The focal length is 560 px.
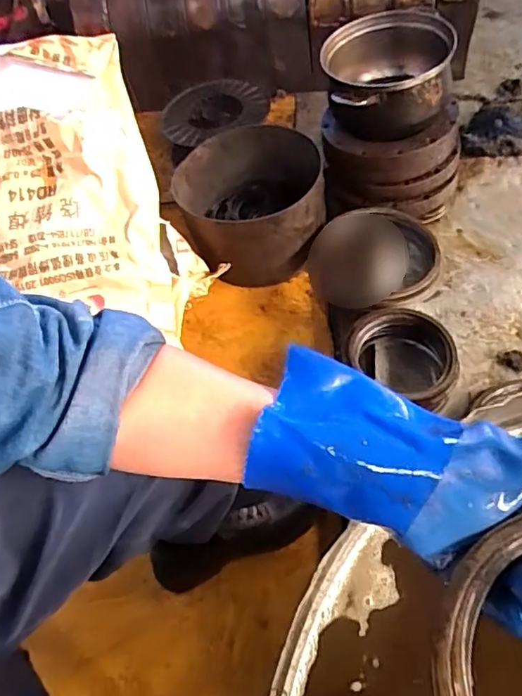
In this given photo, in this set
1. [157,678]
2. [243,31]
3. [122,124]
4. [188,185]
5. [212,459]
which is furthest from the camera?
[243,31]

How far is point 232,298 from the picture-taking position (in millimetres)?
1001

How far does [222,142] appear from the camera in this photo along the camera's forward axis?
3.341 feet

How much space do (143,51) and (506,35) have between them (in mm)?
904

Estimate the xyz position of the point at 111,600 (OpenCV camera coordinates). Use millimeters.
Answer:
(-200, 337, 767)

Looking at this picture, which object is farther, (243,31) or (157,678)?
(243,31)

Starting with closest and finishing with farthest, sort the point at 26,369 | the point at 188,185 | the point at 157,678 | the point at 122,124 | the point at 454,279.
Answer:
1. the point at 26,369
2. the point at 157,678
3. the point at 122,124
4. the point at 454,279
5. the point at 188,185

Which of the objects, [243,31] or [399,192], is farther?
[243,31]

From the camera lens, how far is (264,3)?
1.196 meters

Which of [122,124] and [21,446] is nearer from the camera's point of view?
[21,446]

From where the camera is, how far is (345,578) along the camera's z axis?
0.462 m

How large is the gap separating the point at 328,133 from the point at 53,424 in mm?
799

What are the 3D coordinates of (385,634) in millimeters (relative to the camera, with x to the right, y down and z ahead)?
(97, 221, 441)

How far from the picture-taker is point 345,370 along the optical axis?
13.45 inches

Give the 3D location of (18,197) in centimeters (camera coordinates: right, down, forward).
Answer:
(-37.0, -23.2, 84.6)

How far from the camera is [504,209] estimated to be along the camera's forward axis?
1.017m

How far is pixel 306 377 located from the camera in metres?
0.343

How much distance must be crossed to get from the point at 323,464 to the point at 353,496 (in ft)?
0.086

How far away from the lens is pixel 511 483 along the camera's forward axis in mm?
301

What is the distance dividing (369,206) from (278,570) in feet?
2.046

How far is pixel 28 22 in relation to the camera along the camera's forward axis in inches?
54.80

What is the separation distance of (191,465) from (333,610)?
19.2 centimetres

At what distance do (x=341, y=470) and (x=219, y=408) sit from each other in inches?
3.25
